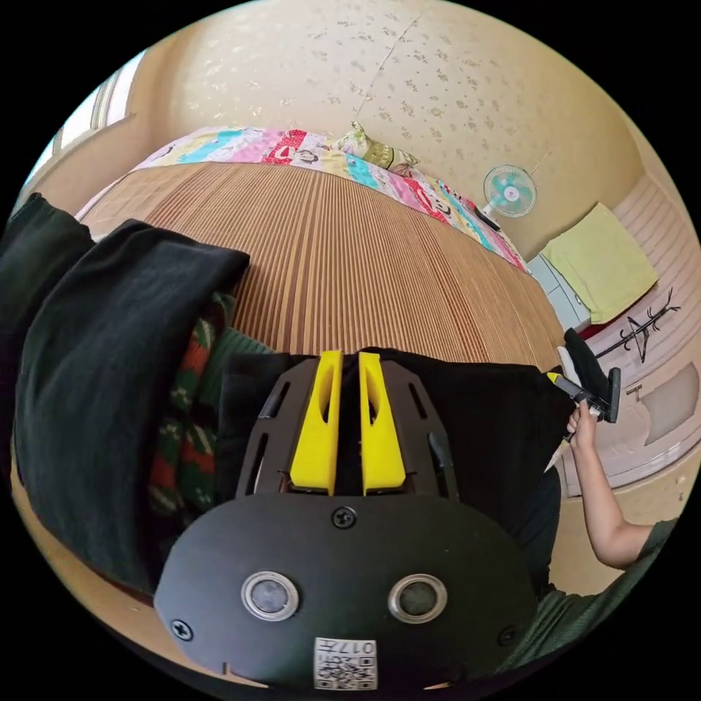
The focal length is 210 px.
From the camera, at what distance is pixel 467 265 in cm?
59.1

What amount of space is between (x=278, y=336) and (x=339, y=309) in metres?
0.105

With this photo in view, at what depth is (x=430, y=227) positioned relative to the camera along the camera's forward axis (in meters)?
0.624

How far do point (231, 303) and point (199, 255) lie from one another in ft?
0.252

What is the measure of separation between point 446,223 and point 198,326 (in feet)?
3.131

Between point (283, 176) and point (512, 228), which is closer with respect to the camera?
point (283, 176)

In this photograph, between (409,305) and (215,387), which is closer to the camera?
(215,387)

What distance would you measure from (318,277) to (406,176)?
47.33 inches

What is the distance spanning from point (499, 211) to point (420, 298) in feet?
4.837

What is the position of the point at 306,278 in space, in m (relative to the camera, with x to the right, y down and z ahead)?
(-0.080, -0.129, 0.323)

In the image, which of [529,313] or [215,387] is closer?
[215,387]

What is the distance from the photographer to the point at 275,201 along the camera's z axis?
0.397 meters

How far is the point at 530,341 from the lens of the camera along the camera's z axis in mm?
557

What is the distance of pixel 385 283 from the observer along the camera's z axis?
0.385m

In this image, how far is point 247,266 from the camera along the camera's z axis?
0.292m

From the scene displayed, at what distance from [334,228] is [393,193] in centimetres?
51.6

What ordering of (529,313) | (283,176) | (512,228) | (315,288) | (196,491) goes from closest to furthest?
(196,491) < (315,288) < (283,176) < (529,313) < (512,228)

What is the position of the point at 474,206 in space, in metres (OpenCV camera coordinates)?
(0.933, -1.166, 1.181)

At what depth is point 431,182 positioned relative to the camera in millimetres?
1051

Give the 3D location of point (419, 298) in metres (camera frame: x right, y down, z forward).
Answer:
(0.135, -0.121, 0.405)

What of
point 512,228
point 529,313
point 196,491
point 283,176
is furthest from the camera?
point 512,228

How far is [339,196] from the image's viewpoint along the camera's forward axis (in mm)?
506

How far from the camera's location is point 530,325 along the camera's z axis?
0.613 m
